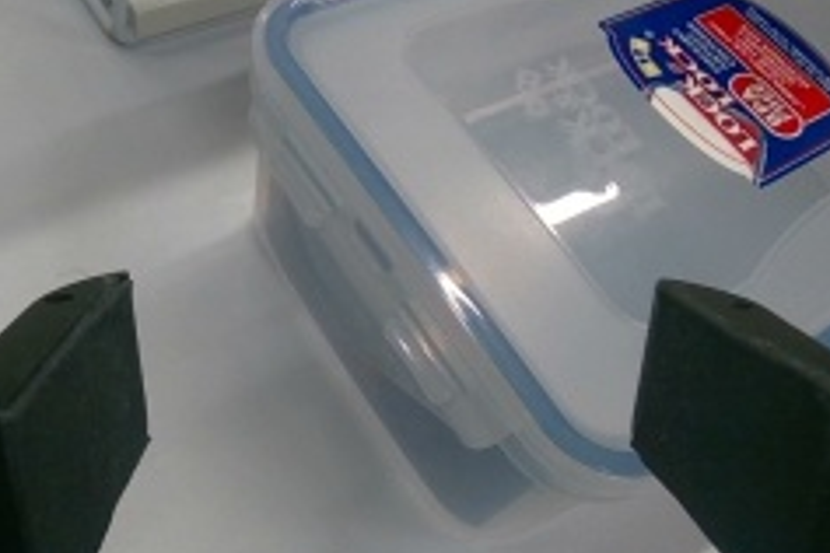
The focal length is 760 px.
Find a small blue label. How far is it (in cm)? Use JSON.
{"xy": [733, 78], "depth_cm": 17.1}
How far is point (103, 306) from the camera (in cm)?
9.5
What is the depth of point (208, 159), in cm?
22.1
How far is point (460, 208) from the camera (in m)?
0.14
